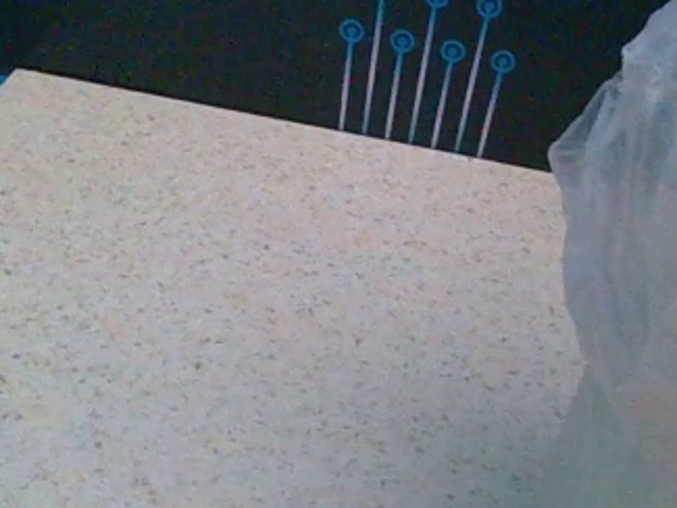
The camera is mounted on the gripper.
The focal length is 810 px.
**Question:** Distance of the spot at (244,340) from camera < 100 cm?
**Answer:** Yes

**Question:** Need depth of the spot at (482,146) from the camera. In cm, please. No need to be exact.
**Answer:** 63 cm

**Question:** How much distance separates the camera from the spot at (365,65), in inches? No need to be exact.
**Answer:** 24 in

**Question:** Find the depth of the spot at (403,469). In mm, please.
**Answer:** 434 mm

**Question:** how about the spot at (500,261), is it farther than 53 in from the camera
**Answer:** No

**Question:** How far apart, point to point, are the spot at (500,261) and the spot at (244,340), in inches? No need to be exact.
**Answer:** 7 in

